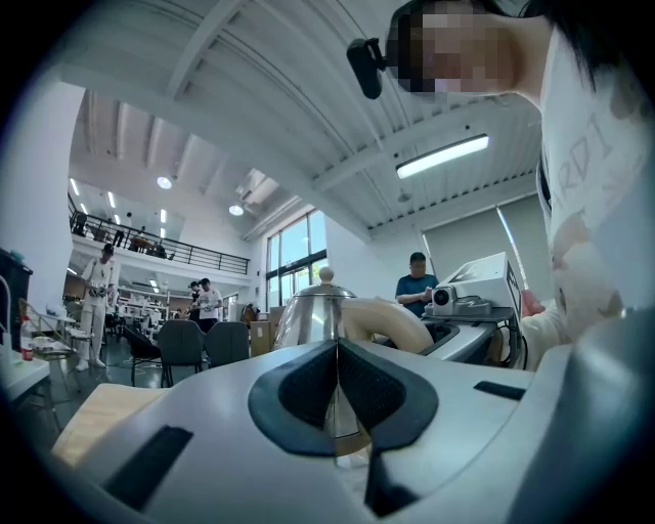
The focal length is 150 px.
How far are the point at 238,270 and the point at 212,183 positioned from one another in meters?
3.505

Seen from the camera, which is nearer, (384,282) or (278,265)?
(384,282)

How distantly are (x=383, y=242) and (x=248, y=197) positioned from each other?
4723mm

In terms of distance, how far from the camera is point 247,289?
582.8 centimetres

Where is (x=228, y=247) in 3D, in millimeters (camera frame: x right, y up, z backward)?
(-4217, 643, -5601)

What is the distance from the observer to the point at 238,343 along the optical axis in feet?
4.131

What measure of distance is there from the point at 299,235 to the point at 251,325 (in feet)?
11.743

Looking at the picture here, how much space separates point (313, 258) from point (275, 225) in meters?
2.190

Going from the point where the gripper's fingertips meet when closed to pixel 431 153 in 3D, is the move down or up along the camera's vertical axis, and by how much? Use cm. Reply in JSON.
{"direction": "up", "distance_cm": 134.0}

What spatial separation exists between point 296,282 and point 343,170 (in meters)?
4.090

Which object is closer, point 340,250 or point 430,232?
point 430,232

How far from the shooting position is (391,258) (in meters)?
3.407

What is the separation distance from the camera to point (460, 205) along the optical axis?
2622 mm

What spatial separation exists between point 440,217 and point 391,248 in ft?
4.271

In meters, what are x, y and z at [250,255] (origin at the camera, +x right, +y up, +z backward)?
(-3.578, 0.330, -6.277)

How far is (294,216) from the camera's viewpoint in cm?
539.7

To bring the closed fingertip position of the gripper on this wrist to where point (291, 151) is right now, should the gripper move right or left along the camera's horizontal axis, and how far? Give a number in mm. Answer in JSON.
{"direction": "left", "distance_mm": 515}

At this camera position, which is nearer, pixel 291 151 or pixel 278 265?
pixel 291 151

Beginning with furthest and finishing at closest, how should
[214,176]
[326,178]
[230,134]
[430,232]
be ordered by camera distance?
1. [214,176]
2. [430,232]
3. [326,178]
4. [230,134]

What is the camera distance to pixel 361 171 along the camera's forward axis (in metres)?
2.004

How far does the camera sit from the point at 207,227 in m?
4.974

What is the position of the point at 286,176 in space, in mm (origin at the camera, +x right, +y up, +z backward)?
(-554, 1037, -1671)

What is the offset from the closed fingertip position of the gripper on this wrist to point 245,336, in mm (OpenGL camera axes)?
(-866, -670, -1212)

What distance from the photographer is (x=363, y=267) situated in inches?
147.12

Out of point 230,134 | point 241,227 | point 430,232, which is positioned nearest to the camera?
point 230,134

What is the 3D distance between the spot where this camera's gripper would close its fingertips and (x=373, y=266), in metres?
3.632

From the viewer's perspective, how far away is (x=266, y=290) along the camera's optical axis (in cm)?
565.0
